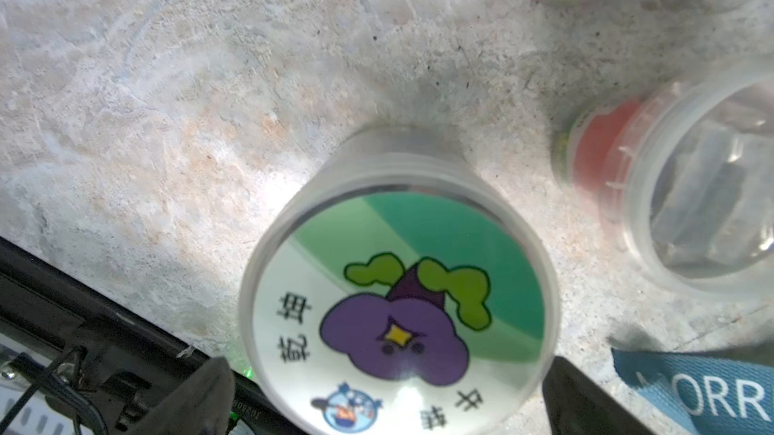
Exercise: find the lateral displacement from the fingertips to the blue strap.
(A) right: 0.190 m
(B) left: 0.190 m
(A) right: 0.190 m
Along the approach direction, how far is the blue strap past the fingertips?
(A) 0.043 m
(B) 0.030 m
(A) 0.043 m
